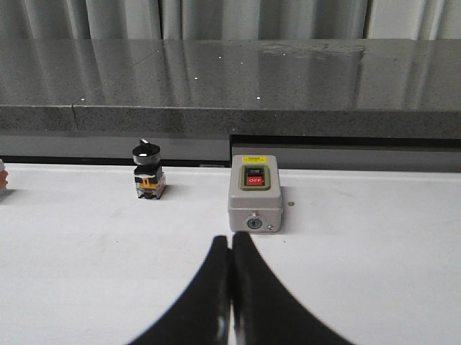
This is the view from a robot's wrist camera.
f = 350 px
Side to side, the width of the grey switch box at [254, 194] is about 5.8 cm.
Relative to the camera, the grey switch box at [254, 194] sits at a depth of 38.3 cm.
